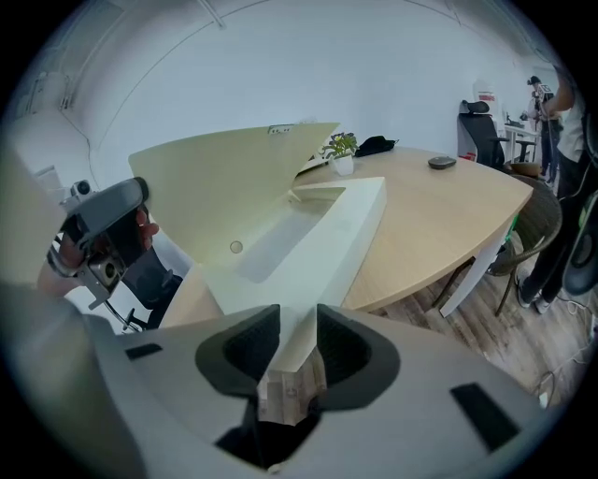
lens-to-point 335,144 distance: 0.42m.
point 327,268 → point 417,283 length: 0.11m.
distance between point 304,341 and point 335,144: 0.53m.
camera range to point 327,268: 0.13m.
